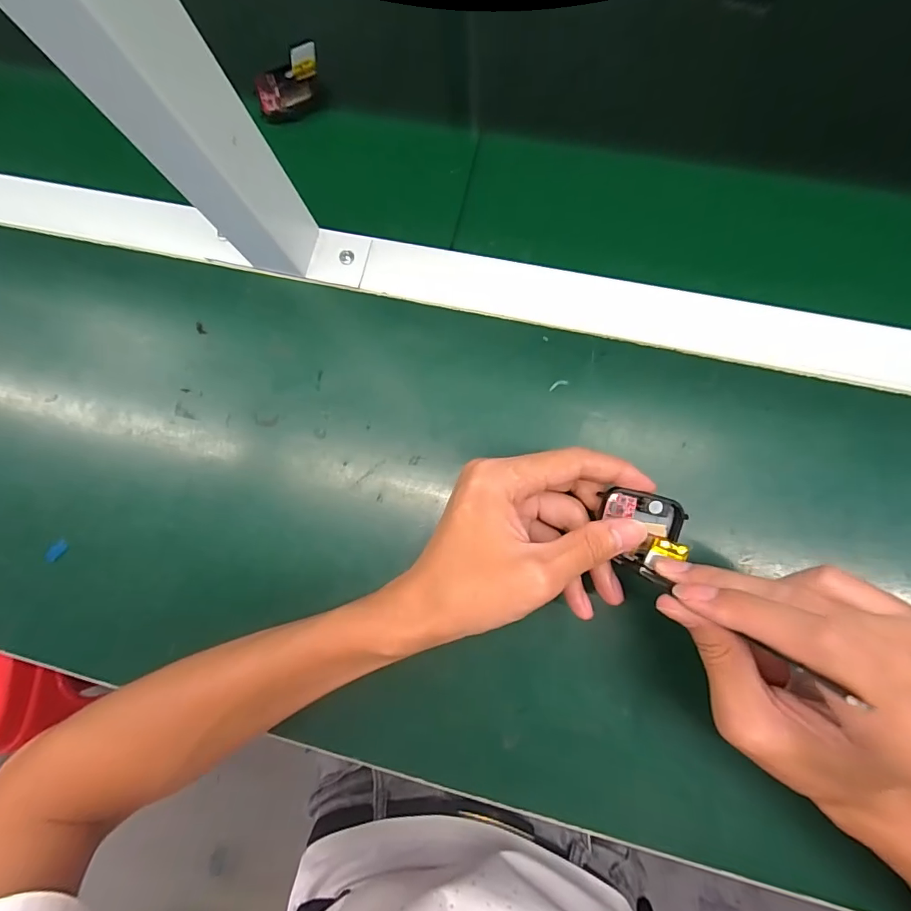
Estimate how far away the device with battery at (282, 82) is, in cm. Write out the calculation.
Endpoints: (292, 46), (292, 119)
Real size ~ 5.5 cm
Apparent size = 119 - 46 = 73 px
Focal length ~ 460 px
Distance = focal length * real size / apparent size = 460 * 5.5 / 73 = 34.7 cm
